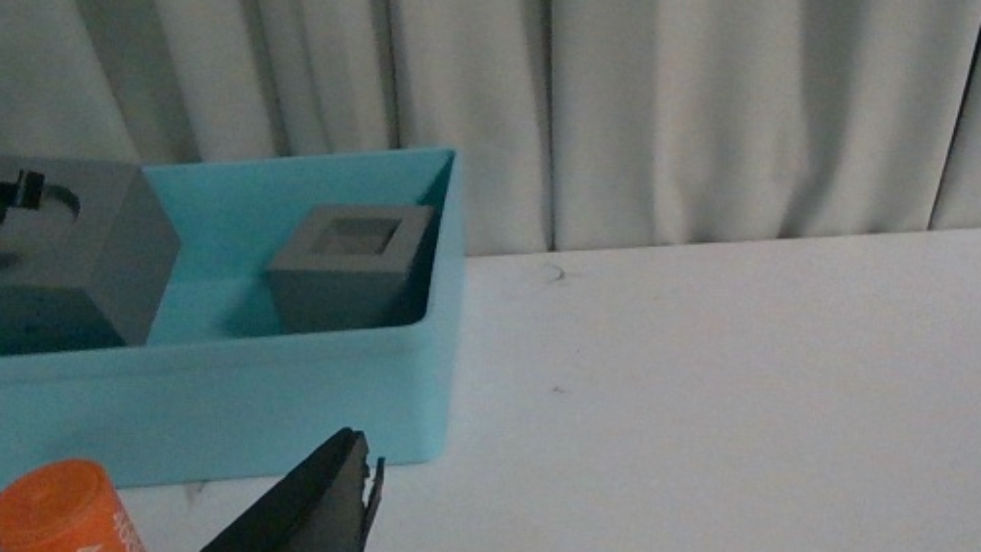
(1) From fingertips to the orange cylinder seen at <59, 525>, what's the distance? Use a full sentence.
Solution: The Euclidean distance from the gripper fingertips to the orange cylinder seen at <59, 525> is 33 cm.
